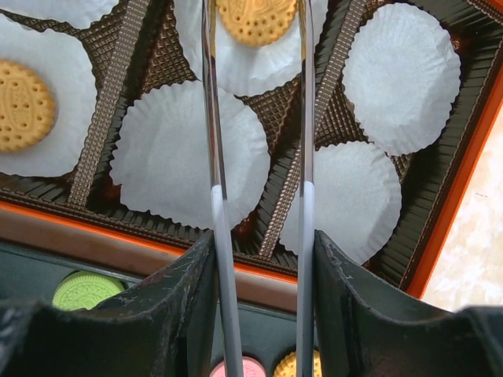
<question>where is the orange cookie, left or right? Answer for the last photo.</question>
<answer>left</answer>
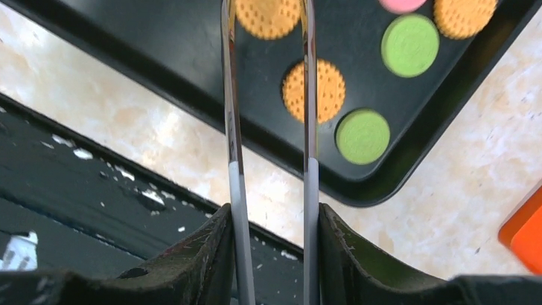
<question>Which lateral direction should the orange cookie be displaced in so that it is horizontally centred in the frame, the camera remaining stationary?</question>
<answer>left</answer>
